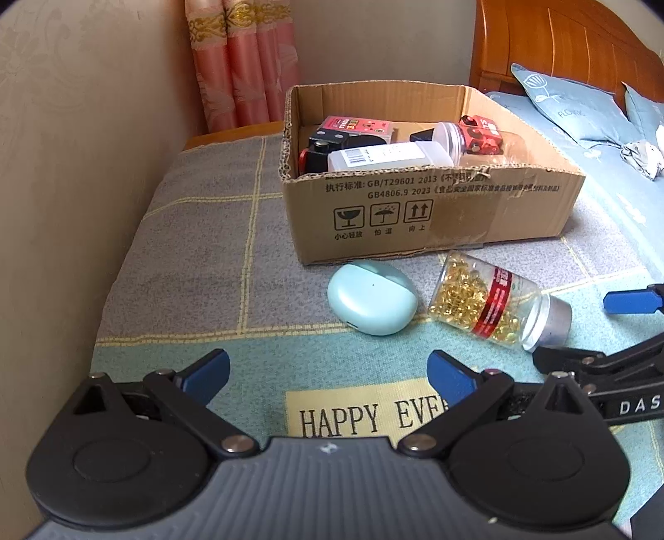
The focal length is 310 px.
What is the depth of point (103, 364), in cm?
18.2
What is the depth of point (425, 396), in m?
0.166
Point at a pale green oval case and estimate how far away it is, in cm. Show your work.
Pixel: (372, 297)
Edges: (333, 274), (411, 319)
Apparent size = sqrt((411 - 333)^2 + (319 - 274)^2) = 90 px
Actual size ≈ 5.9 cm
Depth = focal length * actual size / apparent size = 310 * 5.9 / 90 = 20.3 cm
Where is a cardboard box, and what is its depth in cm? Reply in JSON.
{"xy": [436, 208], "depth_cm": 20.0}
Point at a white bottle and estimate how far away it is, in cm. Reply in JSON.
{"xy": [385, 155], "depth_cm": 19.2}
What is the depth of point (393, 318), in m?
0.183
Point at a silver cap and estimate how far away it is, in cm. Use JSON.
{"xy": [552, 322], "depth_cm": 14.6}
